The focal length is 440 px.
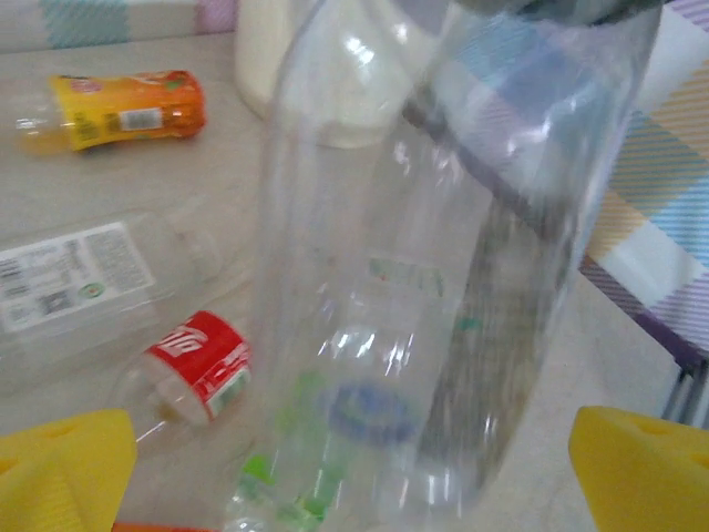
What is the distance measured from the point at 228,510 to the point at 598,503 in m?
0.253

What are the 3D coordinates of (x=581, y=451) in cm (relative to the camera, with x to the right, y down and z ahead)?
(4.9, 3.9, 9.0)

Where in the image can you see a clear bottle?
[366, 278]

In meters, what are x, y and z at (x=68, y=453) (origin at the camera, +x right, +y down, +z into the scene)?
(-0.047, 0.032, 0.073)

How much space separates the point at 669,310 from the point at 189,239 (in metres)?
0.589

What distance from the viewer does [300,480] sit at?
9.73 inches

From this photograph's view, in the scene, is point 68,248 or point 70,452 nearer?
point 70,452

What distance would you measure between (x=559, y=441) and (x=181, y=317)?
0.346 meters

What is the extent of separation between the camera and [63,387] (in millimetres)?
285

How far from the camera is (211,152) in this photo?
458 mm

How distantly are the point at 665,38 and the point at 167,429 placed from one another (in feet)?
1.971

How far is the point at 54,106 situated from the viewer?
35.5 centimetres

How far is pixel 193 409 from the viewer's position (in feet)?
0.864

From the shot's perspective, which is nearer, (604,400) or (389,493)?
(389,493)

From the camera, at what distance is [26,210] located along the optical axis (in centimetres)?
35.0

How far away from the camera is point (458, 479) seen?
0.336 metres

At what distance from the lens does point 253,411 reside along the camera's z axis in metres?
0.317

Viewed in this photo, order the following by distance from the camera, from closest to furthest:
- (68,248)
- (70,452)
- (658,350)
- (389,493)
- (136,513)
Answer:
(70,452)
(136,513)
(68,248)
(389,493)
(658,350)
